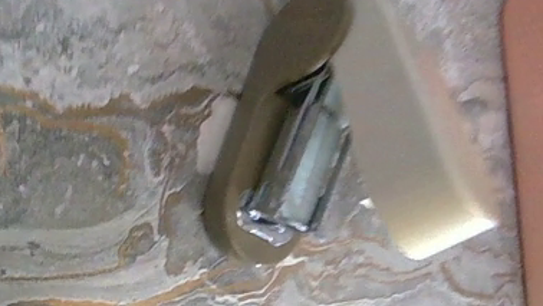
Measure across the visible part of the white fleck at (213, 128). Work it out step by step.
True size ≈ 1.9 cm
Edges: (198, 171), (225, 97)
Apparent size = √((225 - 198)² + (171 - 97)²) = 79 px
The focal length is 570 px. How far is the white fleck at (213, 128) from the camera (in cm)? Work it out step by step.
Distance from the camera = focal length · true size / apparent size = 570 · 1.9 / 79 = 13.7 cm
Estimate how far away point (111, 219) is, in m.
0.116
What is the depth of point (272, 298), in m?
0.145
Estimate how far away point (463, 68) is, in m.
0.206
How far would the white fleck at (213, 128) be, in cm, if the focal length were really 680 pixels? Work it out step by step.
Distance from the camera = focal length · true size / apparent size = 680 · 1.9 / 79 = 16.4 cm
